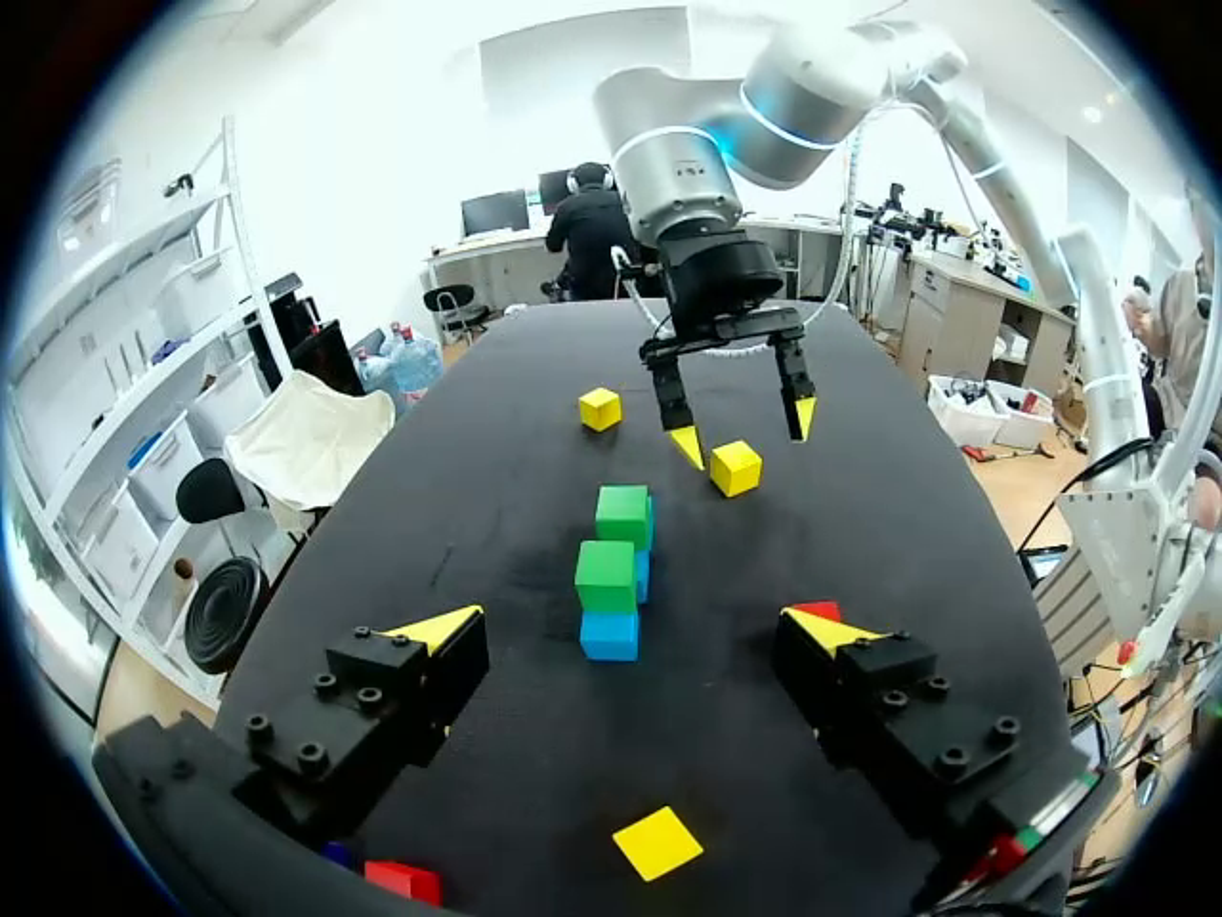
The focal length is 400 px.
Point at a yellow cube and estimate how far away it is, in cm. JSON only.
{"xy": [736, 469], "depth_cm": 30.7}
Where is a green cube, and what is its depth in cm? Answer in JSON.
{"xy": [604, 581], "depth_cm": 20.6}
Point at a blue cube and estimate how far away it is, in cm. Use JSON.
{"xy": [608, 635], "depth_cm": 21.0}
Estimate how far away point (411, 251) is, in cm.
222.4
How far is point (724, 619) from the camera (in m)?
0.243
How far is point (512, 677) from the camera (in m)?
0.221
